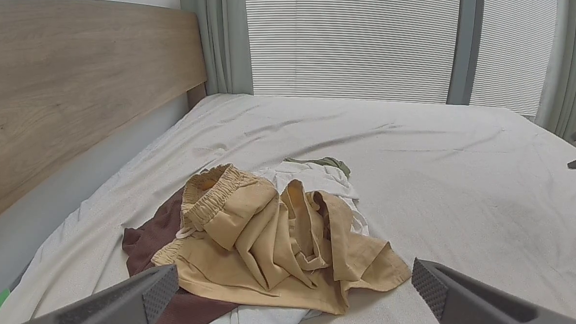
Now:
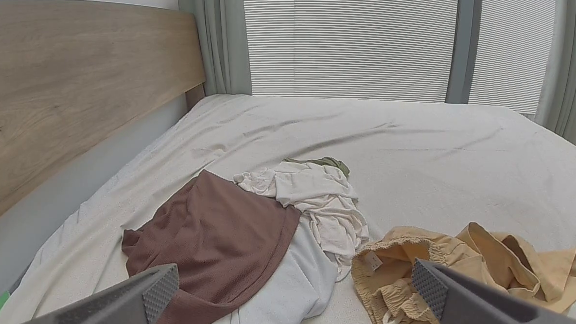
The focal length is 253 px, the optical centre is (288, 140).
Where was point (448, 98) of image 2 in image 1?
[449, 99]
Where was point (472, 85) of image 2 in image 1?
[473, 86]
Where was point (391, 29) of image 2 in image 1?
[393, 30]
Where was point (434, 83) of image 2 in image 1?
[435, 85]
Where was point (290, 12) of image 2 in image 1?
[292, 13]
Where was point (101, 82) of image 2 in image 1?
[103, 81]
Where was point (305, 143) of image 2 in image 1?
[306, 143]
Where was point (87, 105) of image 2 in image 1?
[89, 103]
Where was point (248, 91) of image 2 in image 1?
[249, 90]
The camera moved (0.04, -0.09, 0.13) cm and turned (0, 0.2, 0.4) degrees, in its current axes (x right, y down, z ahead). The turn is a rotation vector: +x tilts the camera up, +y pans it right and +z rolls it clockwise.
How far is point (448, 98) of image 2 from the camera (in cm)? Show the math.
In image 1: (449, 99)
Lens distortion: too large to triangulate
Depth by eye ≈ 153.2 cm
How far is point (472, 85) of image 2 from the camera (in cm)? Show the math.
In image 1: (473, 86)
Lens distortion: too large to triangulate
Depth by eye ≈ 142.2 cm
